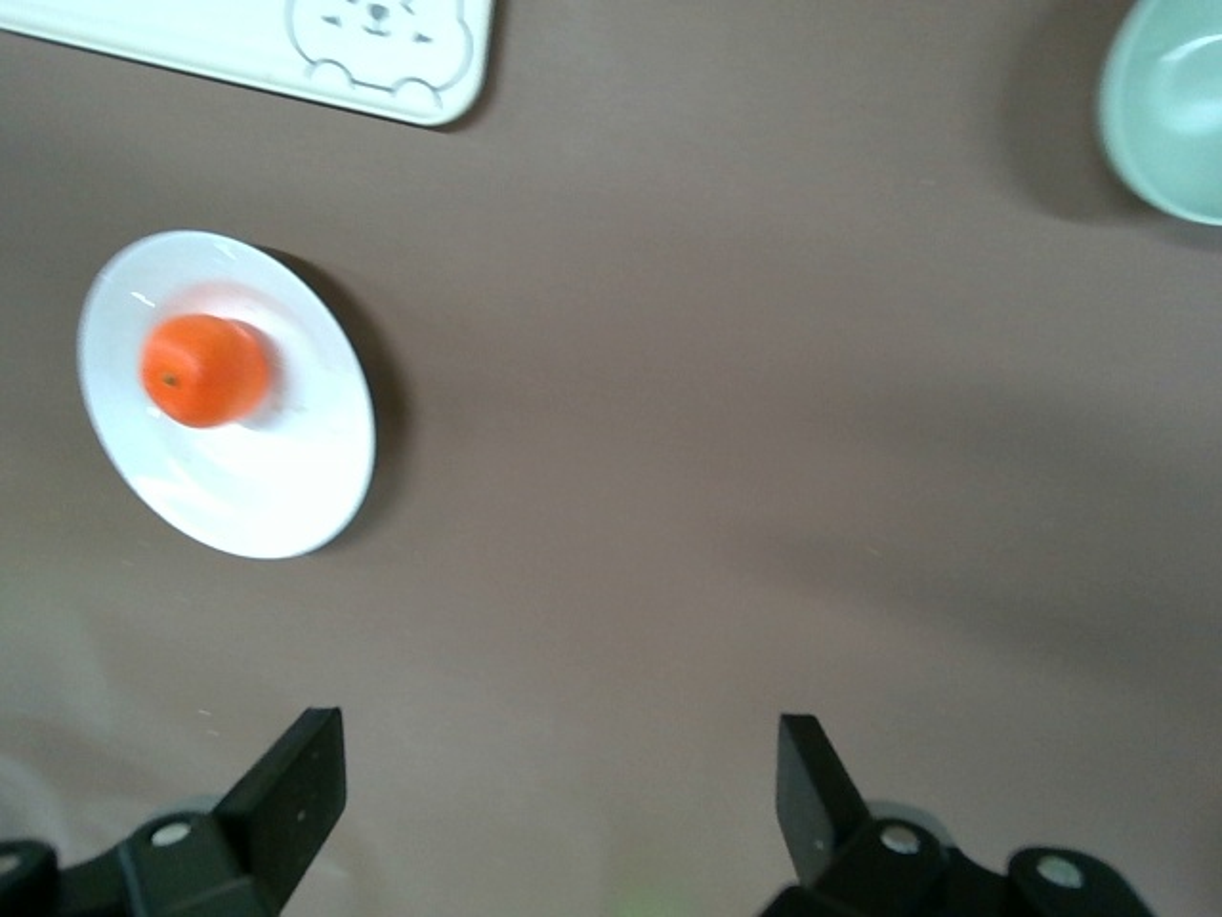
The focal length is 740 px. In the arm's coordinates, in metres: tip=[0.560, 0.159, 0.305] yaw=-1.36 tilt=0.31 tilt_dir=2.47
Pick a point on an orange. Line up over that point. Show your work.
Orange: at (205, 371)
Where the gripper would land: (716, 406)
Offset right in the image ~ -0.316 m
Offset up in the image ~ 0.021 m
Image right, in the arm's axes = (cos(yaw), sin(yaw)) = (cos(-1.36), sin(-1.36)) = (0.209, -0.978)
Image up, in the arm's axes = (-sin(yaw), cos(yaw)) = (0.978, 0.209)
Move = offset right * image right + offset up * image up = -0.316 * (0.209, -0.978) + 0.021 * (0.978, 0.209) = (-0.046, 0.313) m
New position = tip + move = (0.560, 0.159) + (-0.046, 0.313) = (0.514, 0.472) m
Length of the move = sqrt((-0.046)**2 + 0.313**2) = 0.316 m
Lined up before moving (within 0.02 m)? 0.316 >= 0.02, so no
